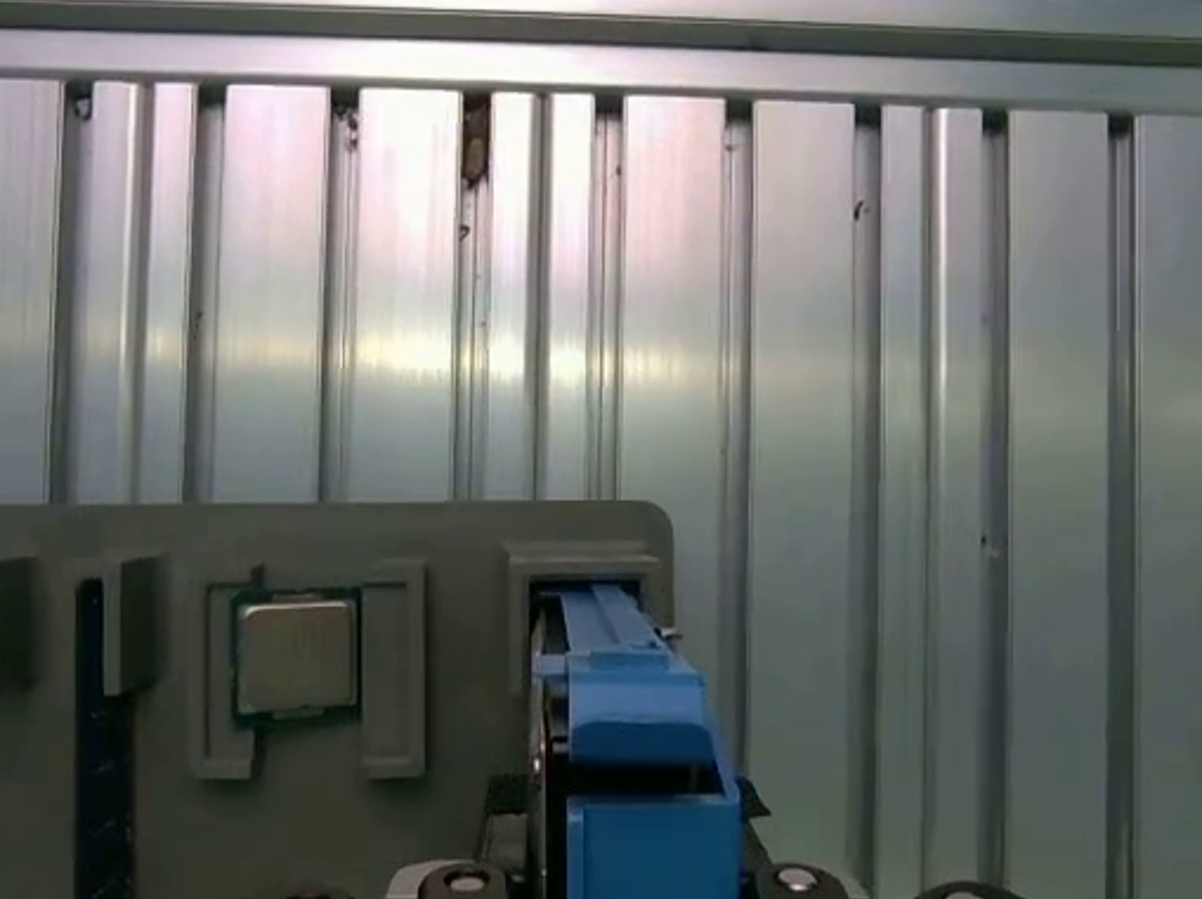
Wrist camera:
Input: Looking at this photo, what's the depth of the holder at pixel (440, 550)?
Options: 58.9cm | 26.9cm
Output: 26.9cm
Input: In the real world, how wide is the processor chip at pixel (298, 657)?
Options: 3.2cm | 1.5cm
Output: 3.2cm
Input: At what distance from the camera does the processor chip at pixel (298, 657) appear?
Options: 38.6cm | 25.8cm
Output: 25.8cm
